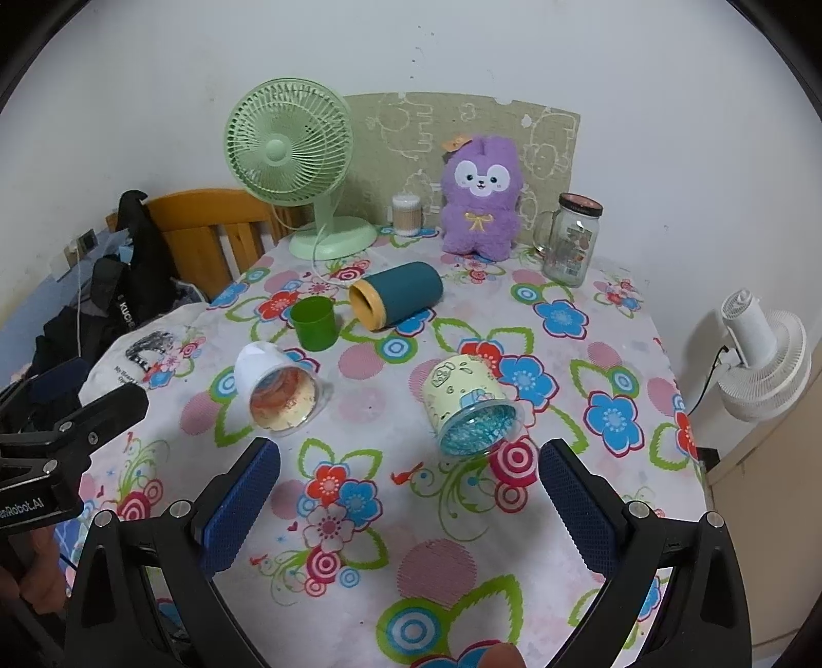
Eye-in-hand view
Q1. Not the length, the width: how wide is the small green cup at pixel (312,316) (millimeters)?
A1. approx. 47 mm

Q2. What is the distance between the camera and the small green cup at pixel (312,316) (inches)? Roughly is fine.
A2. approx. 15 in

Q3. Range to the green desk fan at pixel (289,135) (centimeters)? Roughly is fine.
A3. approx. 34 cm

